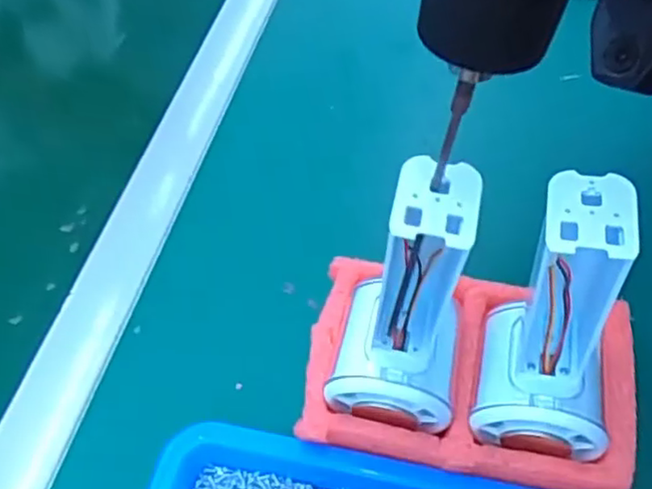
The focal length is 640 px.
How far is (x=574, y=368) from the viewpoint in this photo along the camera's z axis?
26.1 cm

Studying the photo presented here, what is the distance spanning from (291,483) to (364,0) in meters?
0.42

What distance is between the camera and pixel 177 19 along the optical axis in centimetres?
173.4

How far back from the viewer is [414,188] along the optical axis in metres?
0.20

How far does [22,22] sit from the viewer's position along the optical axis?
39.02 inches

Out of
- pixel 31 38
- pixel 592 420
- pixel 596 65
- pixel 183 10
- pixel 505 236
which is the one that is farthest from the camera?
pixel 183 10

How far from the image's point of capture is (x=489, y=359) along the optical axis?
285mm

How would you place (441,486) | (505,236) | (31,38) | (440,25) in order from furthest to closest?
1. (31,38)
2. (505,236)
3. (441,486)
4. (440,25)

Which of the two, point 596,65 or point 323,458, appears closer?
point 596,65

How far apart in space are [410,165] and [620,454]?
16.3cm

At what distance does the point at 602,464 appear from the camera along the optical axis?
10.57 inches

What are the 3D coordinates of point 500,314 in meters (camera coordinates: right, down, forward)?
(0.080, 0.032, 0.293)

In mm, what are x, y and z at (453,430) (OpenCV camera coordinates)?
(55, 81, 280)

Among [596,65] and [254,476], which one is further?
[254,476]

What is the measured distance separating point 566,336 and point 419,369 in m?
0.06

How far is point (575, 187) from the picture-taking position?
201 mm

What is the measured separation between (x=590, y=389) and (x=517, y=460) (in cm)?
4.3

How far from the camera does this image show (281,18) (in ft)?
1.80

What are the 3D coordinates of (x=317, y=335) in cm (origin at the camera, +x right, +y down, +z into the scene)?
(-0.4, 4.3, 30.7)

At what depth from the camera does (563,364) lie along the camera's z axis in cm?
26.3

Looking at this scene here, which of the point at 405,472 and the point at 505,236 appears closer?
the point at 405,472

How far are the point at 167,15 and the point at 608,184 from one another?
63.06 inches

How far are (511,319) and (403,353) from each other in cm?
5.4
